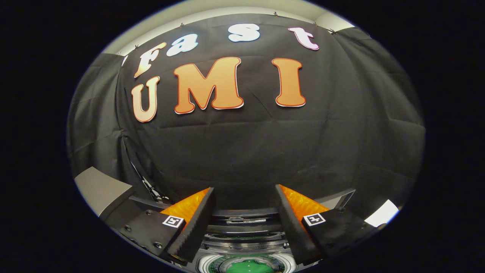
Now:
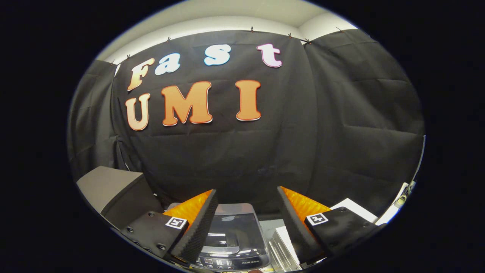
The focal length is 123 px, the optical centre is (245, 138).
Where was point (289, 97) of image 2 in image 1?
[332, 83]
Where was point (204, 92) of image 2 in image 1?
[232, 69]
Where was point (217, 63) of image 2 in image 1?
[245, 39]
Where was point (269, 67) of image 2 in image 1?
[306, 48]
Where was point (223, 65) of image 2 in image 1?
[253, 42]
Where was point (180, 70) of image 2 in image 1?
[198, 48]
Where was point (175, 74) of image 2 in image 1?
[192, 52]
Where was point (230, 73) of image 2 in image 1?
[264, 49]
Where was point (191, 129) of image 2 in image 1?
[213, 117]
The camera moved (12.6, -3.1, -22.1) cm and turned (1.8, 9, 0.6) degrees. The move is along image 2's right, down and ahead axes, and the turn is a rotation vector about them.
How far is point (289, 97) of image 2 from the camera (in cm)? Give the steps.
Same point in image 1: (332, 83)
Lens distortion: too large to triangulate
Depth ≈ 87.3 cm
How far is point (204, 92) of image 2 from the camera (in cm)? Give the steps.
Same point in image 1: (232, 69)
Lens distortion: too large to triangulate
Depth ≈ 77.5 cm
